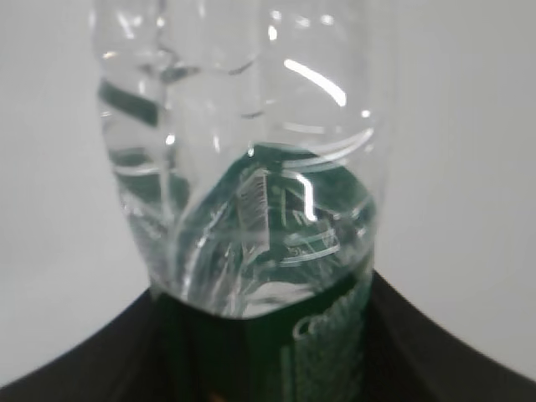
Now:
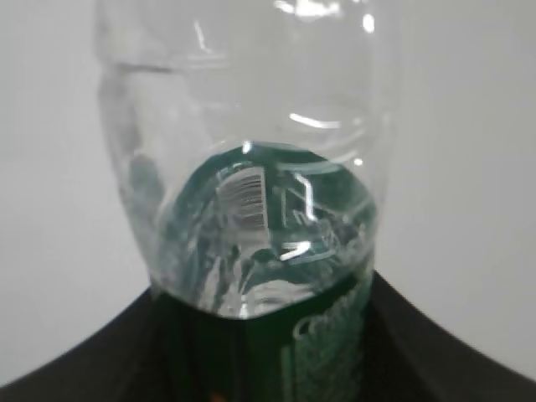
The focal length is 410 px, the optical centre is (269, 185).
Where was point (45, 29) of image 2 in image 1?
out of view
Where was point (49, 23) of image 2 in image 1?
out of view
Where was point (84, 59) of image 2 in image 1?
out of view
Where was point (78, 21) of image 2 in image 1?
out of view
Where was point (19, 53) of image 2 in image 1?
out of view
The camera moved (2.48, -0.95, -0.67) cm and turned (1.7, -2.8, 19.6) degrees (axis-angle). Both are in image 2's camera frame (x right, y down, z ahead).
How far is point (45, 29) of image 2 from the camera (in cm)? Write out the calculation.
Same point in image 1: out of view, so can't triangulate
Estimated depth ≈ 37.3 cm
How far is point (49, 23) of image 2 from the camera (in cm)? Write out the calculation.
Same point in image 1: out of view, so can't triangulate
Estimated depth ≈ 37.9 cm
